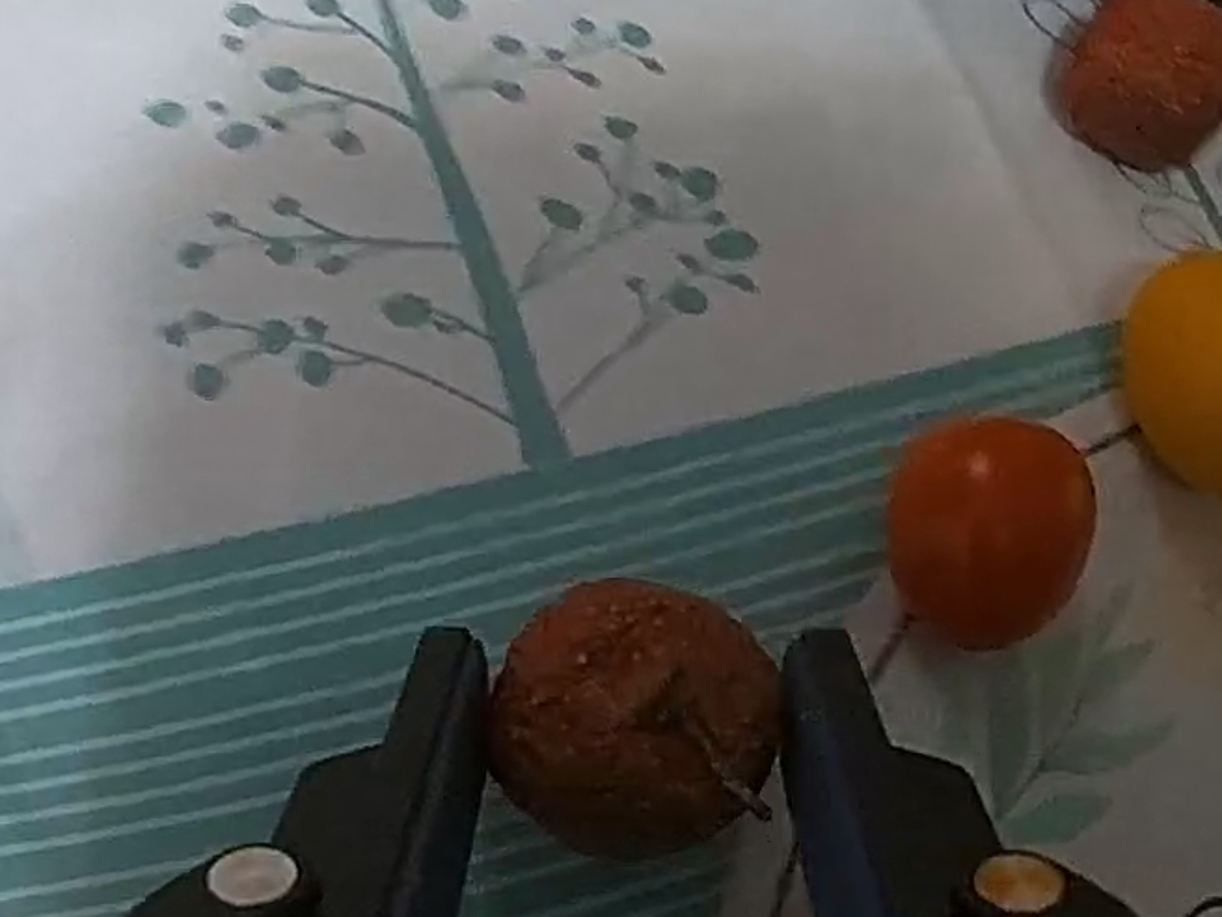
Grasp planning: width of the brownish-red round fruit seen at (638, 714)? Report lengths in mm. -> Somewhere near 30mm.
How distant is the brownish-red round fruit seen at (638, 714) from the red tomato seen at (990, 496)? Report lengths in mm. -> That's roughly 54mm.
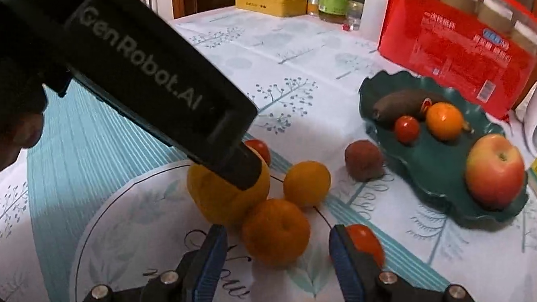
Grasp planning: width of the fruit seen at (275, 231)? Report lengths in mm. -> Somewhere near 40mm.
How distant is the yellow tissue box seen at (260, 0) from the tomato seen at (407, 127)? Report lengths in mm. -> That's roughly 532mm.
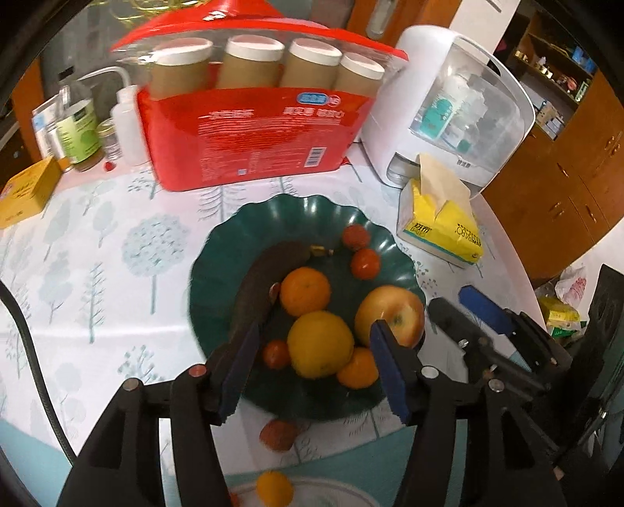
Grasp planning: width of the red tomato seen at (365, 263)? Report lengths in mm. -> Somewhere near 33mm.
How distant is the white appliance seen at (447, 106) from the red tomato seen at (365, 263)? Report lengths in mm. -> That's roughly 336mm.
